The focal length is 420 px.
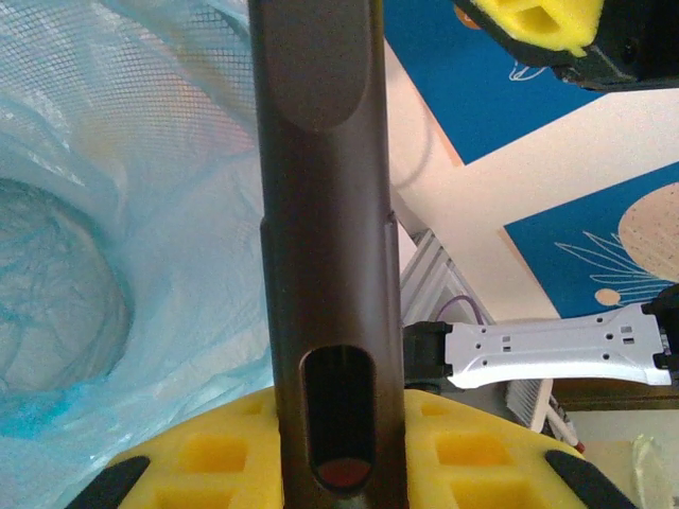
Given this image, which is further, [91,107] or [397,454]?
[91,107]

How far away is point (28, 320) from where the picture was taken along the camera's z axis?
344mm

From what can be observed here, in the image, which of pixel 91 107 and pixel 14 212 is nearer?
pixel 91 107

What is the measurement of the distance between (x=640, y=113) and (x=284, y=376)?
626 mm

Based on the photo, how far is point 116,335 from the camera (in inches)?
15.14

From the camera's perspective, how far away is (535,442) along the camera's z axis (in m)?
0.067

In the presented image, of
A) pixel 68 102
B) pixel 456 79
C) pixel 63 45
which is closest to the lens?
pixel 63 45

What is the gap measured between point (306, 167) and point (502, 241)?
72.1cm

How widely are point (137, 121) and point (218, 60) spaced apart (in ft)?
0.263

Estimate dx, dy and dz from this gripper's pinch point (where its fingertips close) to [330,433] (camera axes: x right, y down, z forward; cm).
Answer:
(-0.3, -0.5, -2.4)

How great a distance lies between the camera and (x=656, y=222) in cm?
58.1

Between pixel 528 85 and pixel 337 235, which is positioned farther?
pixel 528 85

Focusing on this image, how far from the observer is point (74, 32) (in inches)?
8.79

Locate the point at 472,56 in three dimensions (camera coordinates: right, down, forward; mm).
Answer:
(185, -275, 578)

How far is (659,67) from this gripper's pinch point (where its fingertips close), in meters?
0.112

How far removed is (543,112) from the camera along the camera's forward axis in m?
0.575

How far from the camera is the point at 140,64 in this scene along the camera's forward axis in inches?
9.25

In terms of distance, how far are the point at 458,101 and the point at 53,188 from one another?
53.1 centimetres

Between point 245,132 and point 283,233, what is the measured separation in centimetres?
19.7

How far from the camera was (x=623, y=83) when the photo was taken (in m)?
0.108

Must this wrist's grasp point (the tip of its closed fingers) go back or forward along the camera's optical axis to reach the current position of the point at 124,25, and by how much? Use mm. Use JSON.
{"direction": "forward", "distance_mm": 125}

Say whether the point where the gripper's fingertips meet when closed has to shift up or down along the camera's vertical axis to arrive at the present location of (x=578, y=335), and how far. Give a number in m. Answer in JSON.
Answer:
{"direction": "down", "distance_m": 0.041}

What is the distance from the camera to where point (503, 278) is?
763 mm

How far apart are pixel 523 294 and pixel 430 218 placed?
0.720 feet

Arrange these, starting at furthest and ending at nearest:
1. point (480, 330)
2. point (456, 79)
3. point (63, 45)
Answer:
point (456, 79), point (480, 330), point (63, 45)

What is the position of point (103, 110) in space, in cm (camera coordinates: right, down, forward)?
(-15.3, -9.3, 26.8)

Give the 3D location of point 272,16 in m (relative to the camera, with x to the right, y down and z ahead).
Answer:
(-0.009, -0.032, 0.056)
